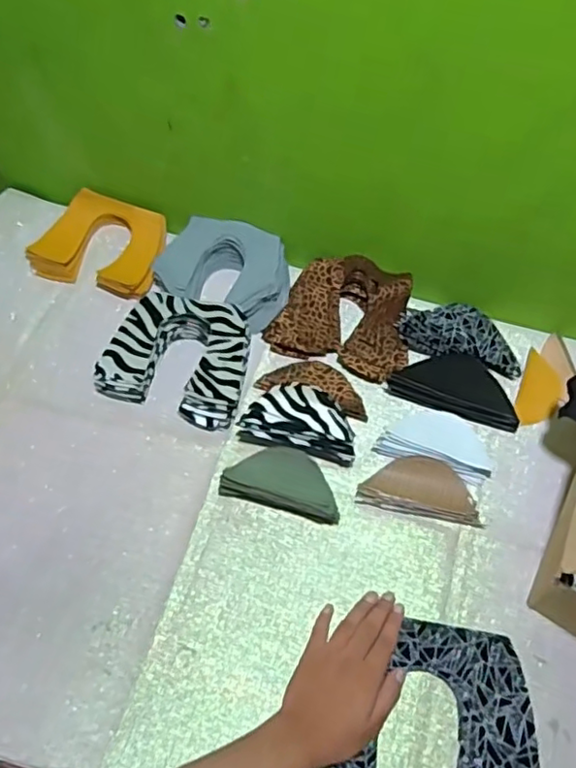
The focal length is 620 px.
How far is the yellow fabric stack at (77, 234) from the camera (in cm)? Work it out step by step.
Endpoints: (28, 246), (150, 287)
True span ≈ 16.6 cm
Span in pixels = √((150 - 28)² + (287 - 246)²) = 129 px
Distance = focal length × true span / span in pixels = 620 × 16.6 / 129 = 79.8 cm
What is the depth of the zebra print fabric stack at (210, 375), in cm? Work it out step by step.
Endpoints: (102, 351), (240, 398)
True span ≈ 16.8 cm
Span in pixels = √((240 - 102)² + (398 - 351)²) = 146 px
Distance = focal length × true span / span in pixels = 620 × 16.8 / 146 = 71.3 cm
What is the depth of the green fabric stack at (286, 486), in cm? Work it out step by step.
Endpoints: (220, 479), (339, 513)
True span ≈ 12.7 cm
Span in pixels = √((339 - 220)² + (513 - 479)²) = 124 px
Distance = focal length × true span / span in pixels = 620 × 12.7 / 124 = 63.5 cm
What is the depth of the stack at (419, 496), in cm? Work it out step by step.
Endpoints: (356, 491), (479, 513)
True span ≈ 13.2 cm
Span in pixels = √((479 - 356)² + (513 - 491)²) = 125 px
Distance = focal length × true span / span in pixels = 620 × 13.2 / 125 = 65.5 cm
